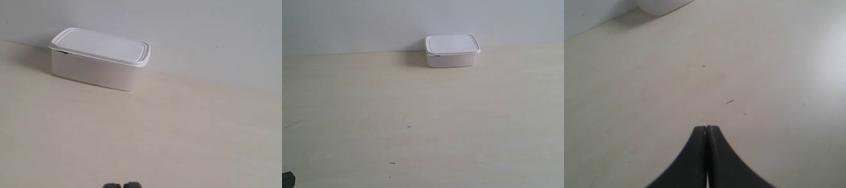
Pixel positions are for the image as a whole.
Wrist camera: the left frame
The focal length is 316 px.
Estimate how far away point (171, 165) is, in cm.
44.5
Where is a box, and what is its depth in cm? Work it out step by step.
Location: (100, 59)
Endpoints: (49, 48), (141, 68)
Apparent size = sqrt((141 - 49)^2 + (68 - 48)^2) = 94 px
True size: about 17.4 cm
Depth = focal length * true size / apparent size = 316 * 17.4 / 94 = 58.5 cm
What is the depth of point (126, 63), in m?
0.58
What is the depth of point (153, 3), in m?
0.63
